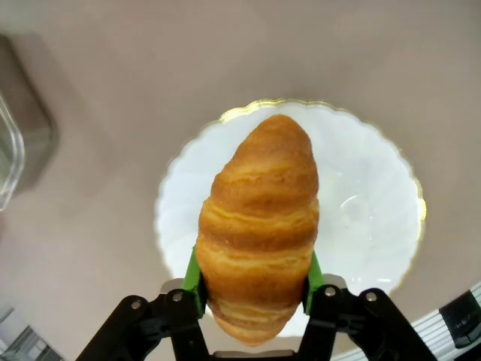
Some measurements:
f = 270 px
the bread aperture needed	0.051 m
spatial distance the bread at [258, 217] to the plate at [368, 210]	0.123 m
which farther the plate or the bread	the plate
